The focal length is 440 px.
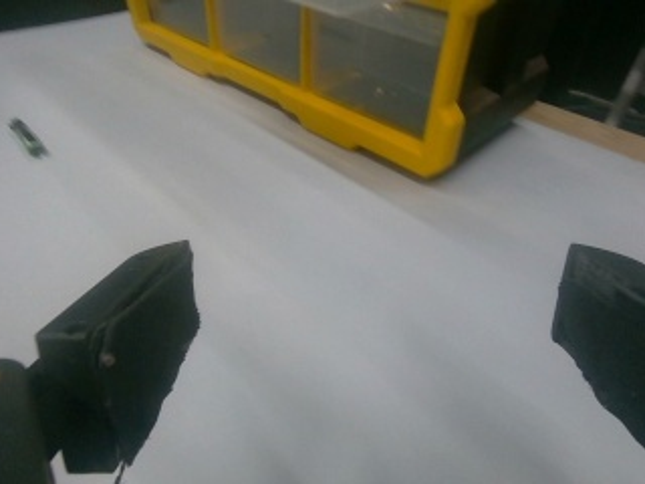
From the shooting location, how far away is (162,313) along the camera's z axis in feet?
0.249

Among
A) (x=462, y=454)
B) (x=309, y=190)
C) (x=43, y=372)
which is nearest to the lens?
(x=43, y=372)

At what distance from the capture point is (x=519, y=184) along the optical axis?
0.303 meters

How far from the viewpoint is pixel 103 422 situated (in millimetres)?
64

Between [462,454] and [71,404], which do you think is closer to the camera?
[71,404]

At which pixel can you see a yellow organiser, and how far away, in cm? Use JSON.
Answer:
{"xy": [337, 69], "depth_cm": 31.7}

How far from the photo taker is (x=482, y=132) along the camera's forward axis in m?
0.302

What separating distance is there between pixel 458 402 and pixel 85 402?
15.7 centimetres

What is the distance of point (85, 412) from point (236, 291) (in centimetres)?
16.2

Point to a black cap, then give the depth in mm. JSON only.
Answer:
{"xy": [29, 140], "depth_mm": 320}

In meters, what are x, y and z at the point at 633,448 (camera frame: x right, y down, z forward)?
(0.123, 0.082, 0.169)

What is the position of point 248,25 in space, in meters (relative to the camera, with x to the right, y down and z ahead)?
(-0.061, -0.180, 0.364)

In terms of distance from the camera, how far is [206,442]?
0.553ft

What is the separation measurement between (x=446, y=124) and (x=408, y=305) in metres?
0.114

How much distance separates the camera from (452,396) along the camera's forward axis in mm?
185

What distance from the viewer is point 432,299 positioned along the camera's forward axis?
22.5 cm

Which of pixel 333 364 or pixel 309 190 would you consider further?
pixel 309 190

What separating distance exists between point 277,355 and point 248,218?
0.100 metres

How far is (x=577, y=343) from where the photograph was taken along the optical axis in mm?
83
